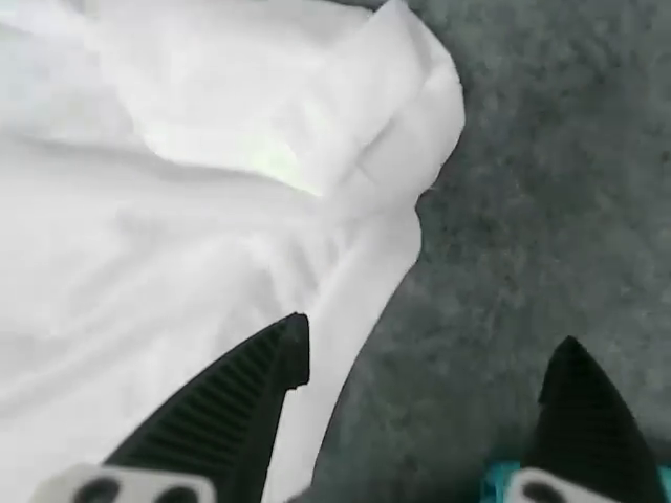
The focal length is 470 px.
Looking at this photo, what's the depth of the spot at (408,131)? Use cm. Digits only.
18.2
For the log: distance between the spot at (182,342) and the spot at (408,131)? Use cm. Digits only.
12.1
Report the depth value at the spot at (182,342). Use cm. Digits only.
18.9
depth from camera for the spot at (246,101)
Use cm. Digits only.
17.4
